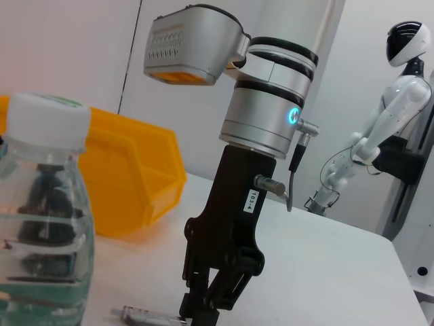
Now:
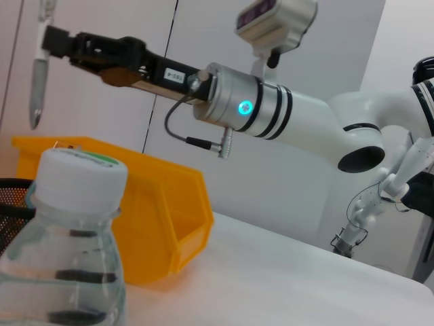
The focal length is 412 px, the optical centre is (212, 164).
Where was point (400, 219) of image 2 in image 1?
[371, 182]
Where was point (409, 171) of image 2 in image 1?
[381, 135]
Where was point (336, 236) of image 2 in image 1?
[310, 199]
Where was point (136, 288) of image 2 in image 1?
[112, 240]
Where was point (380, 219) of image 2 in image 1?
[352, 181]
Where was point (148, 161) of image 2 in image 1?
[121, 121]
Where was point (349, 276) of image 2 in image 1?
[315, 230]
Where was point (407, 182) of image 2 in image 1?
[378, 145]
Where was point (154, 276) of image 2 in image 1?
[129, 229]
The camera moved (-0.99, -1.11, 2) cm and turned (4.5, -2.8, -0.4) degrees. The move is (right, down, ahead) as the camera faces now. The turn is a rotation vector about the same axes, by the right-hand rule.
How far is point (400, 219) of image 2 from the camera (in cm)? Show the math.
In image 1: (371, 182)
Lens distortion: small
With the camera's turn undone = (371, 182) rotated by (-4.5, 2.8, 0.4) degrees = (396, 217)
Parallax in x = 396 - 400 = -4 px, too small to triangulate
Depth by eye: about 216.9 cm
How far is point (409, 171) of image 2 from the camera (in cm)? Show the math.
In image 1: (381, 135)
Lens distortion: small
With the camera's turn undone = (381, 135) rotated by (-4.5, 2.8, 0.4) degrees = (405, 168)
Parallax in x = 405 - 409 = -4 px, too small to triangulate
Depth by eye: about 179.8 cm
